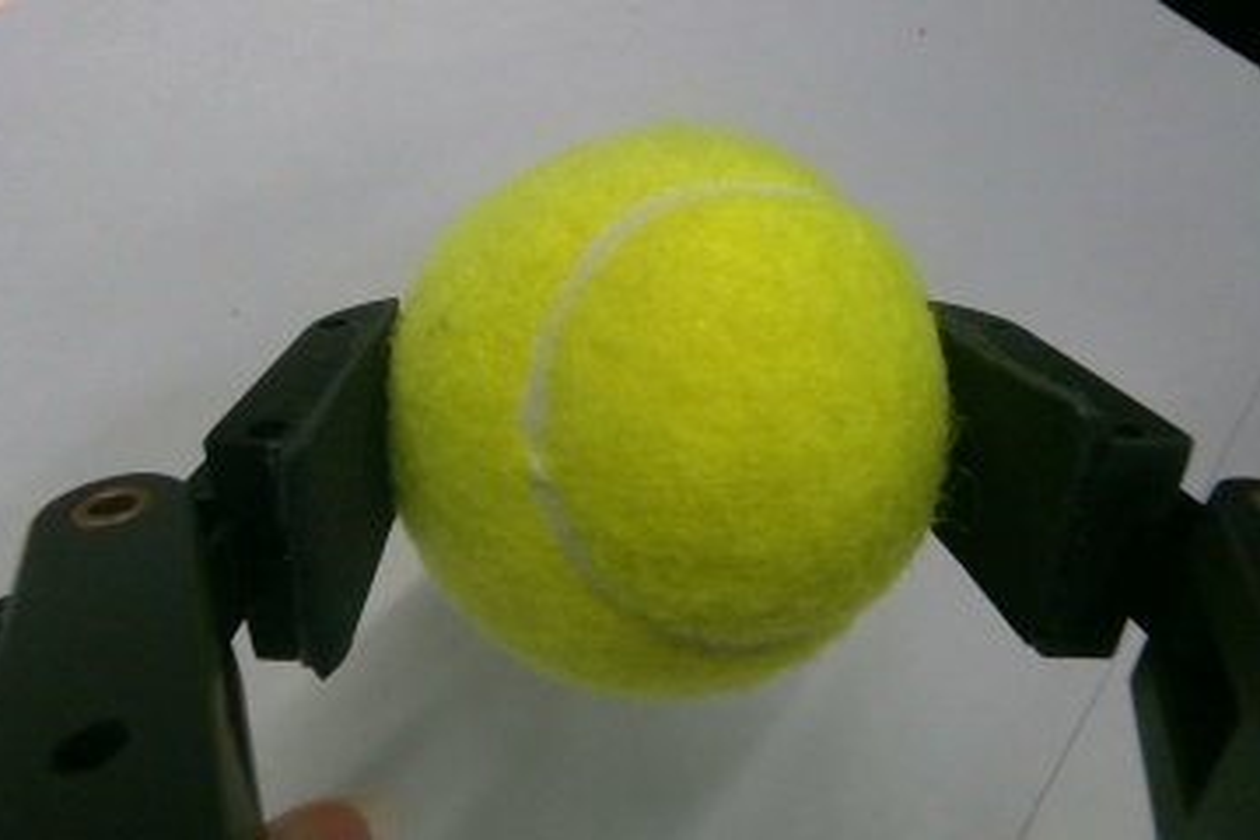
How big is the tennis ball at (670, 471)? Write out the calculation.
Physical span ~ 7.0 cm
Endpoints: (670, 127), (670, 694)
Span in the image = 694 - 127 = 567 px
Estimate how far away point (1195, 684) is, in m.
0.07
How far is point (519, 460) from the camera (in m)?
0.08
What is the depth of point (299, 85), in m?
0.20
